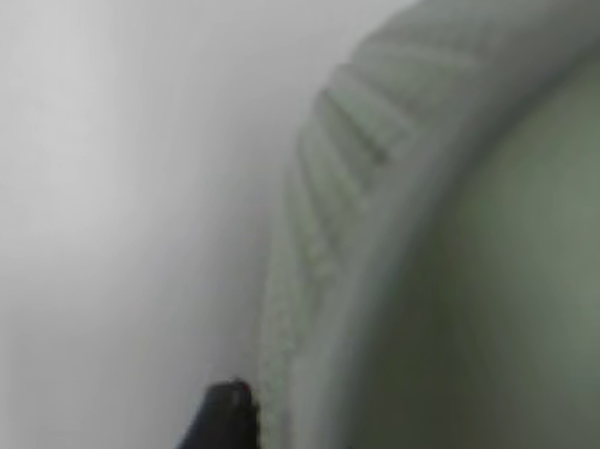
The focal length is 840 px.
The camera is separated from the spot at (506, 304) by 17.6 centimeters.
The spot at (527, 321) sits 17.7 centimeters from the camera.
From where the picture was taken, the spot at (286, 166) is about 20.1 centimeters away.
